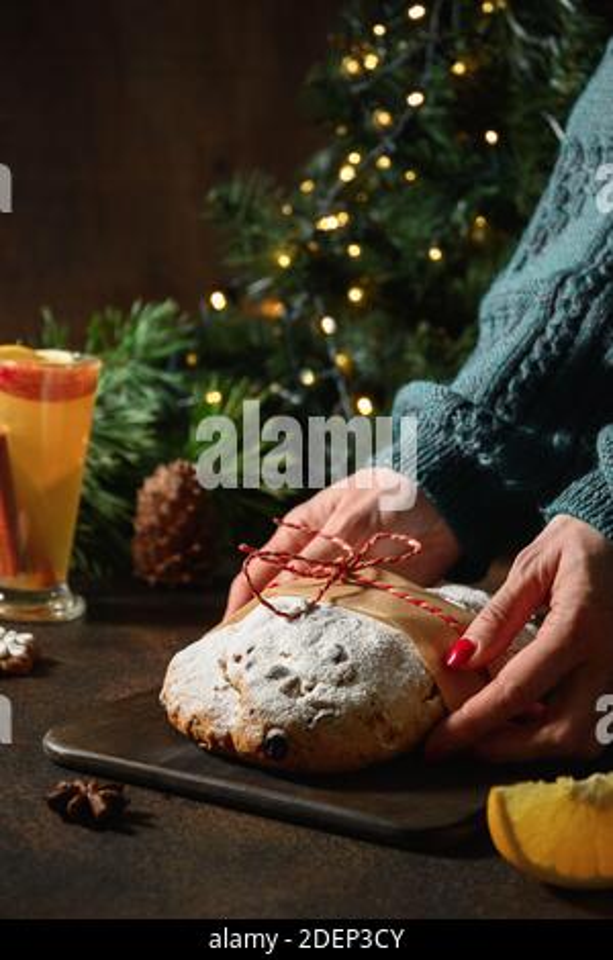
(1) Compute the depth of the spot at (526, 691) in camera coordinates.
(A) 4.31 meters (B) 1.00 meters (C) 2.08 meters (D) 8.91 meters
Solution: B
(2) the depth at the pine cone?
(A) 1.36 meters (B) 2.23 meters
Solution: A
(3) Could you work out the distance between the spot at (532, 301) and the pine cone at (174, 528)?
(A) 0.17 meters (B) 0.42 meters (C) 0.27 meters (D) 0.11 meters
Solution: C
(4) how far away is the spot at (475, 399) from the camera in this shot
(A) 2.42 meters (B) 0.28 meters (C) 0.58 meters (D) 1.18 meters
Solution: D
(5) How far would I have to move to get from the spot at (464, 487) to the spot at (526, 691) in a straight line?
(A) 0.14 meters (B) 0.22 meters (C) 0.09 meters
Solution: B
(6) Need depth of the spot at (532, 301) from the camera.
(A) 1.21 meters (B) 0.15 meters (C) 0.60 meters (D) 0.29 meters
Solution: A
